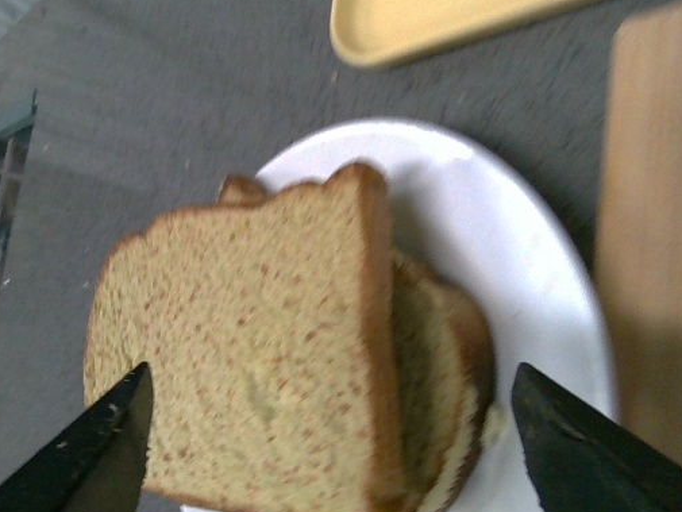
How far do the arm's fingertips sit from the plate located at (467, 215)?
about 89 mm
